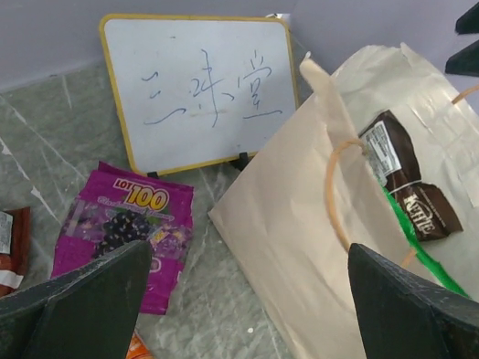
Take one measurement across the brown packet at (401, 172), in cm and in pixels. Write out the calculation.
Actual span: about 15.8 cm
Edges: (372, 123), (442, 238)
Span in pixels = sqrt((442 - 372)^2 + (238 - 123)^2) = 135 px
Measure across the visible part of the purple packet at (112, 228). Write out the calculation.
Actual span: about 14.5 cm
Edges: (69, 211), (185, 256)
Span in pixels = sqrt((185 - 69)^2 + (256 - 211)^2) = 124 px
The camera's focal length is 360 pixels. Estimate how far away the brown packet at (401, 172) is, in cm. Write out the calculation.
Depth = focal length * actual span / span in pixels = 360 * 15.8 / 135 = 42.1 cm
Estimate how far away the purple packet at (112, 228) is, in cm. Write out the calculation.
Depth = focal length * actual span / span in pixels = 360 * 14.5 / 124 = 42.1 cm
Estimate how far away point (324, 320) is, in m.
0.386
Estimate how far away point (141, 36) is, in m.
0.471
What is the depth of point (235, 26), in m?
0.551
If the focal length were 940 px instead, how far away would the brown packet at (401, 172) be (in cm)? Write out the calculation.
Depth = focal length * actual span / span in pixels = 940 * 15.8 / 135 = 110.0 cm
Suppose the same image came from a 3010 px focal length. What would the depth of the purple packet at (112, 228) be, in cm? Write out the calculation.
Depth = focal length * actual span / span in pixels = 3010 * 14.5 / 124 = 352.0 cm
